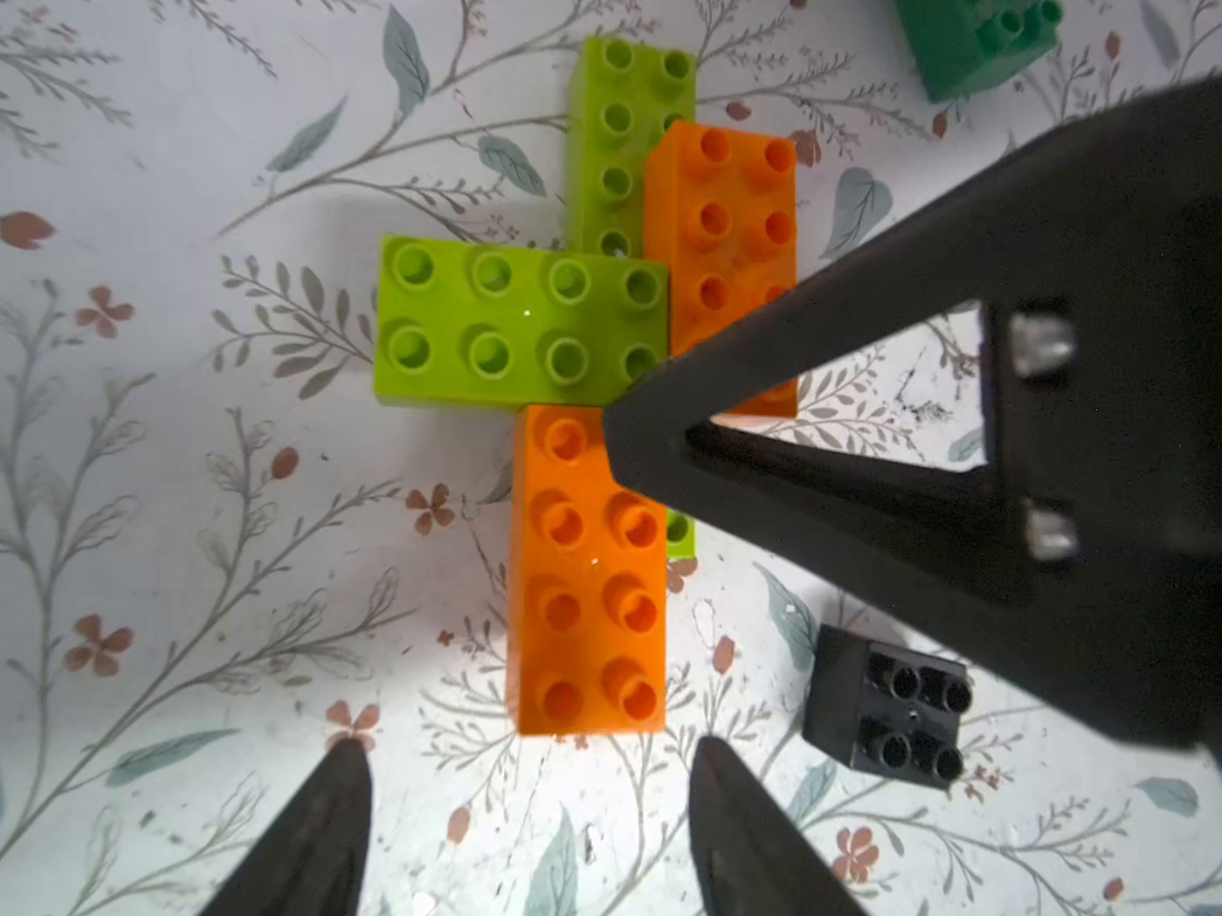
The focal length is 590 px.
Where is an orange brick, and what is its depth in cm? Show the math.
Pixel: (588, 540)
Opposite edges: (511, 570), (665, 570)
Span in the image = 665 - 511 = 154 px
Physical span ≈ 3.3 cm
Distance from the camera = focal length × physical span / span in the image = 590 × 3.3 / 154 = 12.6 cm
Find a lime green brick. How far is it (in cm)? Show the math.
Pixel: (506, 326)
Opposite edges: (378, 319), (667, 332)
Span in the image = √((667 - 378)² + (332 - 319)²) = 289 px
Physical span ≈ 6.3 cm
Distance from the camera = focal length × physical span / span in the image = 590 × 6.3 / 289 = 12.9 cm
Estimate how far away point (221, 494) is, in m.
0.14
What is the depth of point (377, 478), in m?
0.15
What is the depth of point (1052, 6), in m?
0.17
